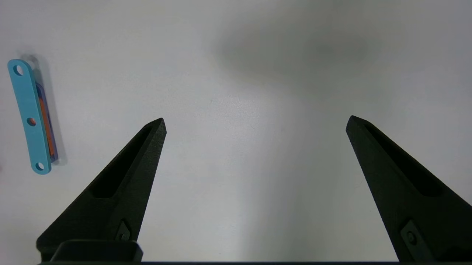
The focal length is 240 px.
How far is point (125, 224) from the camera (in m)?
0.08
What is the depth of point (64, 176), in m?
0.27
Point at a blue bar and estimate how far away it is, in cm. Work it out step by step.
Position in the image: (29, 116)
Edges: (18, 59), (44, 174)
Size in the image = sqrt((44 - 18)^2 + (174 - 59)^2) = 118 px
True size ≈ 11.7 cm
Distance from the camera = focal length * true size / size in the image = 240 * 11.7 / 118 = 23.8 cm
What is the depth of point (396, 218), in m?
0.09
